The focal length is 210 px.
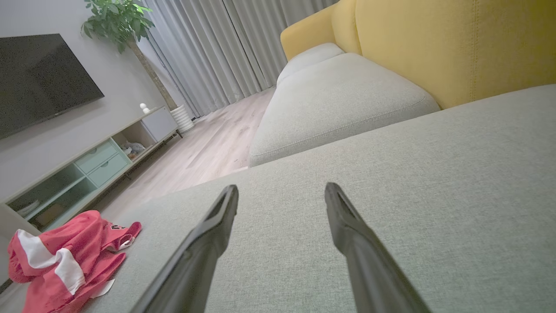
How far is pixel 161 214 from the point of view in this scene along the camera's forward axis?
0.493 meters

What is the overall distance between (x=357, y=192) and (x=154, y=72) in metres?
3.763

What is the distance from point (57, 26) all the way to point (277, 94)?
9.544 ft

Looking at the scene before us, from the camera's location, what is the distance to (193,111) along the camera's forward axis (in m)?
4.094

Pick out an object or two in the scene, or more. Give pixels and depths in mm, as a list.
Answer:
- garment [65, 261]: 360 mm

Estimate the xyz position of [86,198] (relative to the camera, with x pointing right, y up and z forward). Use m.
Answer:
(-1.688, -0.206, 1.837)

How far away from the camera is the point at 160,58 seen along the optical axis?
11.847 feet

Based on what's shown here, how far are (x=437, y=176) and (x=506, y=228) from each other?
0.288 feet

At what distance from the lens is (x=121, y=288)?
13.14 inches

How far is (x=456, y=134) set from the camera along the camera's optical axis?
30.7 cm

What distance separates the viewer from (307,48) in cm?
262.5

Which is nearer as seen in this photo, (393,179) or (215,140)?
(393,179)

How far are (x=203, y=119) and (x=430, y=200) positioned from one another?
3.882 meters

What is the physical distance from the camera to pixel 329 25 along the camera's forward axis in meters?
2.369

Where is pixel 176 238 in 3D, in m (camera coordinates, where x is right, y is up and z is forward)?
(-0.181, -0.112, 0.377)

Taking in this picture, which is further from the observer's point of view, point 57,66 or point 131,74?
point 131,74

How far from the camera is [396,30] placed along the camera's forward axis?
72.1 cm

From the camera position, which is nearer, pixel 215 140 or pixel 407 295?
pixel 407 295
